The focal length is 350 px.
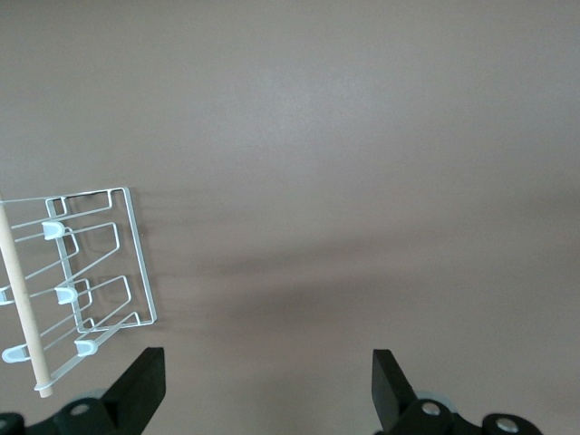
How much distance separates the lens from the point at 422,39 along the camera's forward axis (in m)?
0.498

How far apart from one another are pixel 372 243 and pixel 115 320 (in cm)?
44.6

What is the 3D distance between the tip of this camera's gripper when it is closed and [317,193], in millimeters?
394

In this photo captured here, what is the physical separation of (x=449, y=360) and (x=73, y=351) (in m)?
0.640

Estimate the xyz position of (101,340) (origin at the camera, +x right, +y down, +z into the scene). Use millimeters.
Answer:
(-282, 175, 514)

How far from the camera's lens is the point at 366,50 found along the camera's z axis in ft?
1.654

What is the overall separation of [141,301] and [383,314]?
40.0 cm

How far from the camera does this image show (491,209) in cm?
53.3

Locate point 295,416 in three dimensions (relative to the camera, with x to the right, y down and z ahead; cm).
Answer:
(0.5, 33.9, 60.6)

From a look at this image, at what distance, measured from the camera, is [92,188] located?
555mm

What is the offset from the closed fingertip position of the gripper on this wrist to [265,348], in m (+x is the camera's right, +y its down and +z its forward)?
(-0.036, 0.151, 0.423)

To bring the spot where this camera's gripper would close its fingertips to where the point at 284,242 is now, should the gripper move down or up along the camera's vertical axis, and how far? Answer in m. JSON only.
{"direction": "up", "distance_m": 0.029}

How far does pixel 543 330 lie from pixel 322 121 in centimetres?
48.6

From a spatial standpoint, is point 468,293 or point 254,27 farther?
point 468,293

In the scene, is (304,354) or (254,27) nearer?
(254,27)

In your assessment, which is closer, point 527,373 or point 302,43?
point 302,43

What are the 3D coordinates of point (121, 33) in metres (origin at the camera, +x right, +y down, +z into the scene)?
(-0.253, -0.278, 0.515)

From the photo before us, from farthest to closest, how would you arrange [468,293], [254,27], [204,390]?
1. [204,390]
2. [468,293]
3. [254,27]

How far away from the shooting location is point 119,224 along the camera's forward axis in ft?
1.846

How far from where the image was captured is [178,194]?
55.1 centimetres

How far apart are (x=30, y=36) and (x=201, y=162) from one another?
31.3 cm

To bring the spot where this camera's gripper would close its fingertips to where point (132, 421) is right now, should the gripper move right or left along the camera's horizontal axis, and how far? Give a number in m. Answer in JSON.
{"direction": "left", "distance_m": 0.046}

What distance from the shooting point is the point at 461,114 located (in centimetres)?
51.3

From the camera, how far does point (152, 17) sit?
0.510 m

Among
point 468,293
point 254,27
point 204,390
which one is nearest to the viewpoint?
point 254,27

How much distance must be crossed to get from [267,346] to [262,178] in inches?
10.97

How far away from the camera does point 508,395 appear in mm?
582
